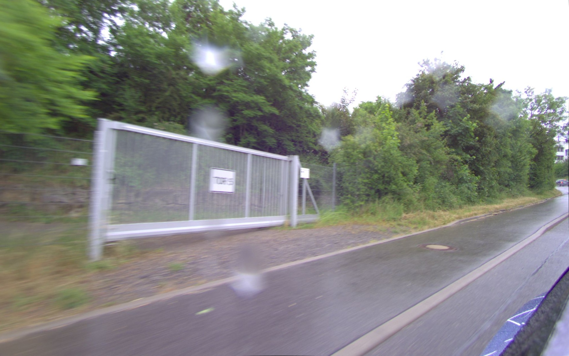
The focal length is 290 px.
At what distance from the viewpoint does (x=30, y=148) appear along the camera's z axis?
10.0 m

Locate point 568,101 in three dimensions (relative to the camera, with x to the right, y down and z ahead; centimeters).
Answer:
(3003, -729, 3065)

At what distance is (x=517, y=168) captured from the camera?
20.8 metres

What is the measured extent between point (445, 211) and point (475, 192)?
4.50m

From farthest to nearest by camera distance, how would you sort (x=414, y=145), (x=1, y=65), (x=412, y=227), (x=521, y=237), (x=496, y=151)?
(x=496, y=151) > (x=414, y=145) > (x=412, y=227) > (x=521, y=237) > (x=1, y=65)

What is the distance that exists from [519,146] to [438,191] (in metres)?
13.7

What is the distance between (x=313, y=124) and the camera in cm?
1654

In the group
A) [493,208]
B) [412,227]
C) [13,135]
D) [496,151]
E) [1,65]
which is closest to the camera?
[1,65]

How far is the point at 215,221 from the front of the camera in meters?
9.19

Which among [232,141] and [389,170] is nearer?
[389,170]

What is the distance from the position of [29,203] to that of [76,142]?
2.85m

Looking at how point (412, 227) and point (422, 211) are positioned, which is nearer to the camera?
point (412, 227)

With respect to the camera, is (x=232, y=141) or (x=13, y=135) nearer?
(x=13, y=135)

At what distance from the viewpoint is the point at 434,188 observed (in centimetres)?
1228

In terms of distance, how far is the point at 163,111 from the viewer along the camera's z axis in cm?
1298

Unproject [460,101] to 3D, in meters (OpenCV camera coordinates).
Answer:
(9.62, -3.77, 15.76)

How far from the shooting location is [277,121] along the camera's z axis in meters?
17.6

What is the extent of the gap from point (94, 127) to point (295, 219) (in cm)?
849

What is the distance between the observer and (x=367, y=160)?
1111cm

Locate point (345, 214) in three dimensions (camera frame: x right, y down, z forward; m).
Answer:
(2.27, 1.35, 10.24)

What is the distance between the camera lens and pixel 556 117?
3009 centimetres

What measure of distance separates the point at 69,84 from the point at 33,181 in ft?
22.0

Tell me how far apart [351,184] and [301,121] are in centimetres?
773
